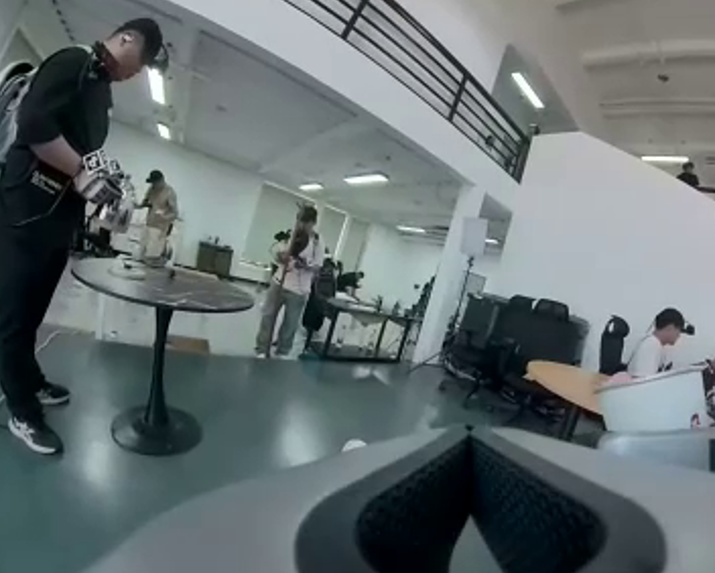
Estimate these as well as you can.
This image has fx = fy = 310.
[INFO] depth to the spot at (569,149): 316.7 centimetres
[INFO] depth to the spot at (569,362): 218.1 centimetres
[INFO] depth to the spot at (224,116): 428.4 centimetres
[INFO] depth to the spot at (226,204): 682.3 centimetres
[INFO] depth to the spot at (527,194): 363.6 centimetres
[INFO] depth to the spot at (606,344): 169.2 centimetres
